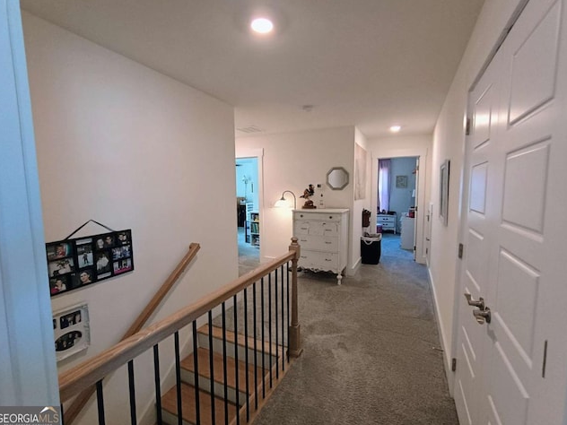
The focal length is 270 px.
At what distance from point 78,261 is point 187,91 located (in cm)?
170

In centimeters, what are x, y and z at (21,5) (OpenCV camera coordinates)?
(-139, -110, 142)

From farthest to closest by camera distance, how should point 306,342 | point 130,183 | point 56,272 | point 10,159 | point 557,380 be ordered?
point 306,342 → point 130,183 → point 56,272 → point 557,380 → point 10,159

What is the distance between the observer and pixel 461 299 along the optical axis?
5.77 ft

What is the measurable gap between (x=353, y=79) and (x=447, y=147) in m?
1.16

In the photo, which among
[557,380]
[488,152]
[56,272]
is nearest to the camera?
[557,380]

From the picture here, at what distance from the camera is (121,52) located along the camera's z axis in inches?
75.0

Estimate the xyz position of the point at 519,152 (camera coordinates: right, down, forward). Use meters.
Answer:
(0.81, -0.20, 0.92)

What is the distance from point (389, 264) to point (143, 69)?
15.3 ft

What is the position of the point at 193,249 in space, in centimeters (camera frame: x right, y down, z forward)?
(-87, 36, 258)

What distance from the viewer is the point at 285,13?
1.49m

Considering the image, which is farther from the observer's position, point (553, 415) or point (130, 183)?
point (130, 183)

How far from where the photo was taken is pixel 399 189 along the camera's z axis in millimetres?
8074

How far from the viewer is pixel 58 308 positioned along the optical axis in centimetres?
162

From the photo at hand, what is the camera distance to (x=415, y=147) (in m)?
4.96

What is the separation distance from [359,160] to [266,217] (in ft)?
6.33

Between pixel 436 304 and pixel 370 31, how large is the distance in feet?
9.16

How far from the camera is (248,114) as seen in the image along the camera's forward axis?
3.47 m

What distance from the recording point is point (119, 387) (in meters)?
2.05

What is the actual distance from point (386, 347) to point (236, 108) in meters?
3.01

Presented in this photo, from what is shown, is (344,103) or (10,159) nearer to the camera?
(10,159)

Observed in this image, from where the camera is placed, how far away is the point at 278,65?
2090 mm

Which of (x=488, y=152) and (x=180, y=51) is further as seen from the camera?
(x=180, y=51)
